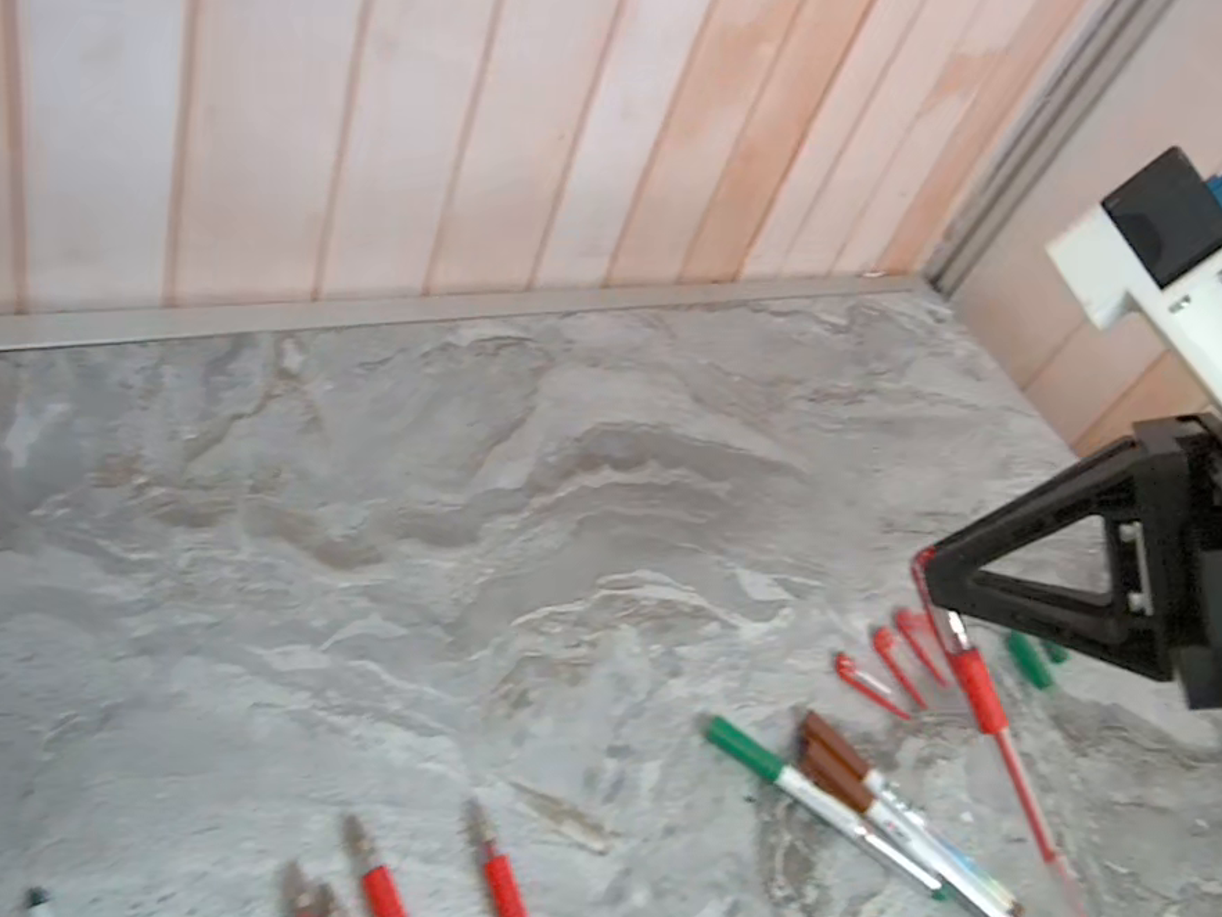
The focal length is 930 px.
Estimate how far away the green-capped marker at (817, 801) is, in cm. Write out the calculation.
Actual size ≈ 14.2 cm
Edges: (709, 725), (945, 891)
Size in pixels = √((945 − 709)² + (891 − 725)²) = 289 px
Distance from the camera = focal length × actual size ÷ size in pixels = 930 × 14.2 ÷ 289 = 45.7 cm
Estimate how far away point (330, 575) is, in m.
0.423
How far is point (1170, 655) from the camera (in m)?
0.280
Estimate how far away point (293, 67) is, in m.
0.453
